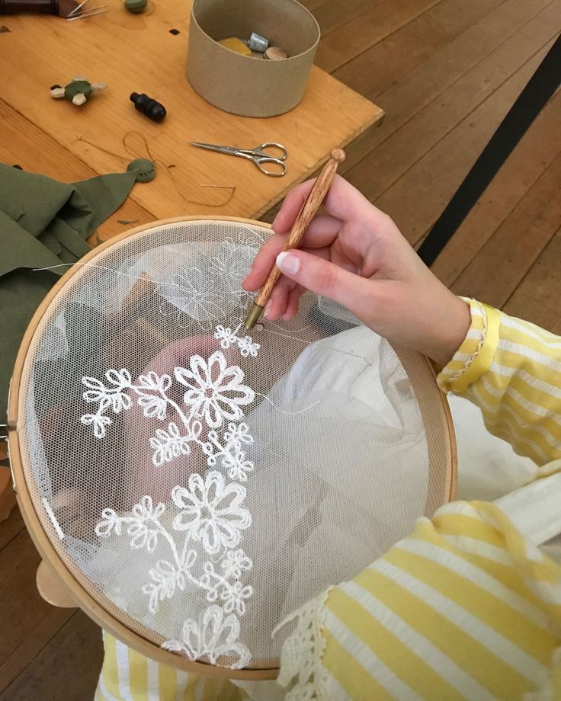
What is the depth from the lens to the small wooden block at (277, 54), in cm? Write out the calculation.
Edge pixels: (264, 55), (287, 55)
Actual size across the line of sight ≈ 3.4 cm
Size in the image = 287 - 264 = 23 px
Focal length ≈ 540 px
Depth = focal length × actual size / size in the image = 540 × 3.4 / 23 = 79.8 cm
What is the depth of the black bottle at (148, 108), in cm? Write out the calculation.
Edge pixels: (130, 95), (165, 118)
Actual size across the line of sight ≈ 5.5 cm
Size in the image = √((165 - 130)² + (118 - 95)²) = 42 px
Depth = focal length × actual size / size in the image = 540 × 5.5 / 42 = 70.7 cm
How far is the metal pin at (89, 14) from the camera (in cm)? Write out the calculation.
Edge pixels: (66, 17), (107, 11)
Actual size across the line of sight ≈ 6.1 cm
Size in the image = √((107 - 66)² + (17 - 11)²) = 41 px
Depth = focal length × actual size / size in the image = 540 × 6.1 / 41 = 80.3 cm
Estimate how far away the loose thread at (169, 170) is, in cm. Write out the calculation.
Edge pixels: (79, 139), (235, 190)
Actual size across the line of sight ≈ 20.8 cm
Size in the image = √((235 - 79)² + (190 - 139)²) = 164 px
Depth = focal length × actual size / size in the image = 540 × 20.8 / 164 = 68.5 cm
